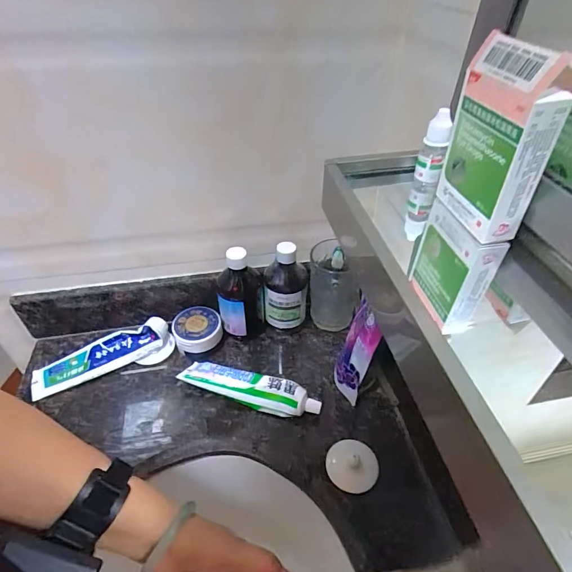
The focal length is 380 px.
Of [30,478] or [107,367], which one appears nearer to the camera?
[30,478]

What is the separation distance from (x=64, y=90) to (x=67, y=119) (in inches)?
1.23

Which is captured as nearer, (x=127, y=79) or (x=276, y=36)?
(x=127, y=79)

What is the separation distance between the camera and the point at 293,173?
19.62 inches

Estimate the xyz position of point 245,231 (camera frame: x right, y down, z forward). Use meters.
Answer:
(-0.057, -0.078, 0.541)

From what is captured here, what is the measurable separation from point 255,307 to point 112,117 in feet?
0.955

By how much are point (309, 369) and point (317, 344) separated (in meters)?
0.046

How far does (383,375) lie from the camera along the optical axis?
523 mm

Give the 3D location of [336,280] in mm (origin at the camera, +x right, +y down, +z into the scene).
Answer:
(68, -8, 511)

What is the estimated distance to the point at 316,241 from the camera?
1.834 ft

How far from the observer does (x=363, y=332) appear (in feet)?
1.391

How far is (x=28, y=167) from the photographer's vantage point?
0.432 m

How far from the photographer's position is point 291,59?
0.438m

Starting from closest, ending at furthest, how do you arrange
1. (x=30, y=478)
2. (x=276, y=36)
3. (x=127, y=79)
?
(x=30, y=478)
(x=127, y=79)
(x=276, y=36)

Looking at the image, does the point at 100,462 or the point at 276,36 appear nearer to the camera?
the point at 100,462

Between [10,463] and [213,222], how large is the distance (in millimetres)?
339

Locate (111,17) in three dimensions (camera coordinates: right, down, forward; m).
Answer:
(-0.150, -0.231, 0.329)

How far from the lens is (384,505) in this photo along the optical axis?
1.337ft

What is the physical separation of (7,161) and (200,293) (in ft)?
0.904

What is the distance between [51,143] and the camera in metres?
0.421

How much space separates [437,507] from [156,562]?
27.7 cm

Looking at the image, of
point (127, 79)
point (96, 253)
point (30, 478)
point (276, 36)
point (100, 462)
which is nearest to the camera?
point (30, 478)

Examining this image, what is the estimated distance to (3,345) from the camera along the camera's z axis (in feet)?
1.870
